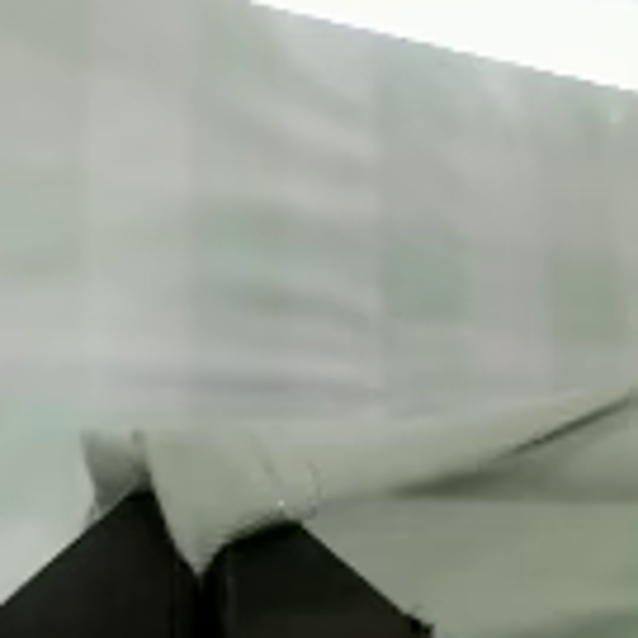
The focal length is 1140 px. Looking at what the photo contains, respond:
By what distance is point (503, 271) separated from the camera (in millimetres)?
453

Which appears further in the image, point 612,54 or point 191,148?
point 612,54

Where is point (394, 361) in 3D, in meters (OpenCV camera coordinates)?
(0.028, 0.016, 0.422)

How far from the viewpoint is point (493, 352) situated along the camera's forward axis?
17.40 inches

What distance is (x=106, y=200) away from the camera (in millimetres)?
388

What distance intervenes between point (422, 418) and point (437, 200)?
8.7 centimetres

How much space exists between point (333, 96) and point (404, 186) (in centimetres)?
4.4

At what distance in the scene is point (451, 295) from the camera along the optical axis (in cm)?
44.0

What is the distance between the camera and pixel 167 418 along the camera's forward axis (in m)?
0.378

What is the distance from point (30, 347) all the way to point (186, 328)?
5.5cm

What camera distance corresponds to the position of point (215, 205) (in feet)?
1.329

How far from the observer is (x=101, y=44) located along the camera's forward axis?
15.79 inches

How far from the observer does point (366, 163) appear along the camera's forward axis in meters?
0.435

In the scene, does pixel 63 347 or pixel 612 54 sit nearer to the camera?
pixel 63 347

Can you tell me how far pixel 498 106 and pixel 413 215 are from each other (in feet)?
0.212

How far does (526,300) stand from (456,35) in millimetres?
112

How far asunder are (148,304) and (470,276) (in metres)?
0.131

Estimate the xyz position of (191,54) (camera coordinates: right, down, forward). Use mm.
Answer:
(-46, -97, 412)

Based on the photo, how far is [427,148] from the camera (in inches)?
17.67

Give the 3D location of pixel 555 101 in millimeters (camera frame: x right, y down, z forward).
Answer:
(97, -90, 480)

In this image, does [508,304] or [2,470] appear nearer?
[2,470]
